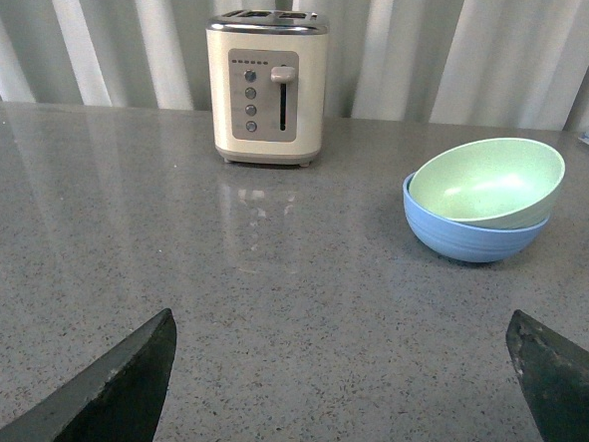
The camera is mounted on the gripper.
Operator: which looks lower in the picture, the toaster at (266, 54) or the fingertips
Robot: the fingertips
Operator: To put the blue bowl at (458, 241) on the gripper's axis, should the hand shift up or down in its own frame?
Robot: down
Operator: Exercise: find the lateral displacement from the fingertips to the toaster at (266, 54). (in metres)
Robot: left: 0.049
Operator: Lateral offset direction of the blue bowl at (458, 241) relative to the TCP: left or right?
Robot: right
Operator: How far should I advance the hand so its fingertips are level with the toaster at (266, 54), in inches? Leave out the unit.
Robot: 17.3
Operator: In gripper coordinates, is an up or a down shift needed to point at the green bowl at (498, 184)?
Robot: down
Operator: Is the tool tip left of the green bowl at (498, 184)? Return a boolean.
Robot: true
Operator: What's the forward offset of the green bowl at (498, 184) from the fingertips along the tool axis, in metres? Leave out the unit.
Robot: 0.314
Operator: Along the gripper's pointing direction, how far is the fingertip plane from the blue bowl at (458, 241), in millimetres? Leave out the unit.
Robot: 223
